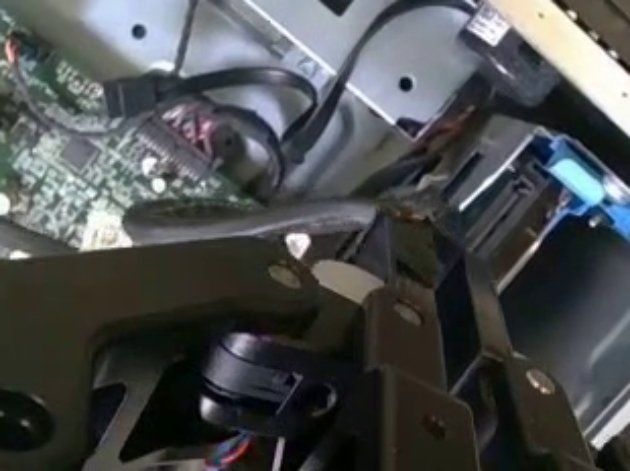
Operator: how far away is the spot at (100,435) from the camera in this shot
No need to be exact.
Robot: 92 millimeters.
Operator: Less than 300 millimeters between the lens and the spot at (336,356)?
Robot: Yes.
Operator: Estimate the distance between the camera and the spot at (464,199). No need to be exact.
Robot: 222 millimeters.
